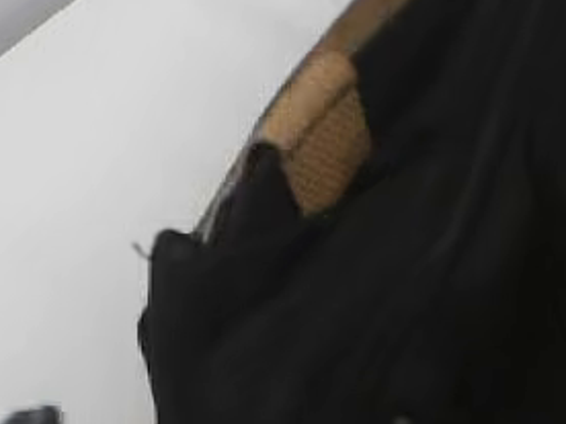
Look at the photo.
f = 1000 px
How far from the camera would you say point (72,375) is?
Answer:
About 12.8 inches from the camera.
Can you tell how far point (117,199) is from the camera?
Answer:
That's 14.6 inches.
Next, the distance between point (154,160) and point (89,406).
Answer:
I get 4.1 inches.
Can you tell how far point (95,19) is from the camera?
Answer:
The depth is 17.0 inches.
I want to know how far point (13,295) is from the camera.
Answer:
Looks like 13.6 inches.
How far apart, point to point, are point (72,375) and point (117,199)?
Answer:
It's about 2.9 inches.
